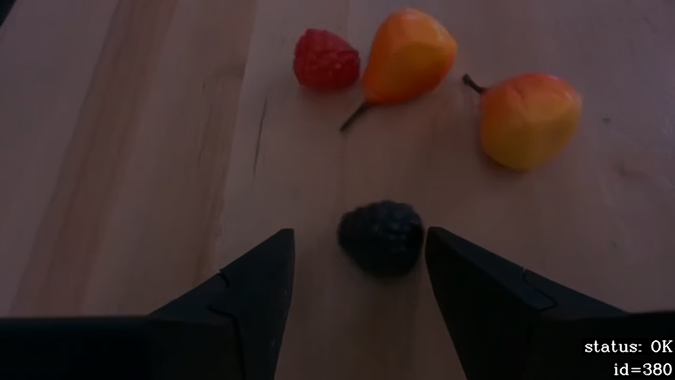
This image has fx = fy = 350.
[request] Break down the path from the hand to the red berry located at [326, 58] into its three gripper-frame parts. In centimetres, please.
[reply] left 1.4 centimetres, up 5.6 centimetres, forward 4.2 centimetres
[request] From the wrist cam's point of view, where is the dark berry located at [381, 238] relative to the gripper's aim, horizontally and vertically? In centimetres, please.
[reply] right 0.3 centimetres, up 0.7 centimetres
